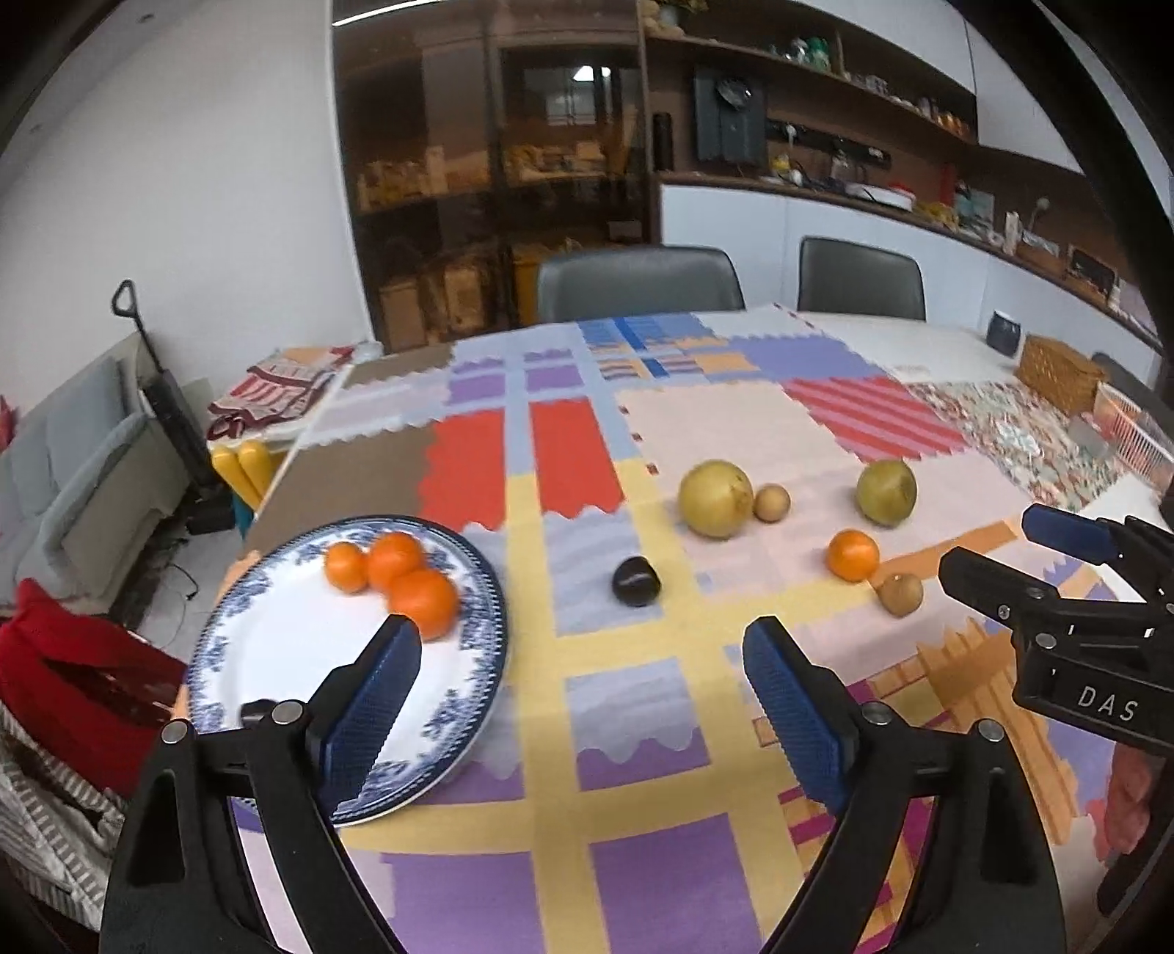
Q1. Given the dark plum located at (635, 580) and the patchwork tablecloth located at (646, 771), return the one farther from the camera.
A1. It's the dark plum.

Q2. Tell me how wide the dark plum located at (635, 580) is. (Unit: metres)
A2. The dark plum located at (635, 580): about 0.026 metres.

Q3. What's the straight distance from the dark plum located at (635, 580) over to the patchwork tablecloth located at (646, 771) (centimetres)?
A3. About 10.1 centimetres.

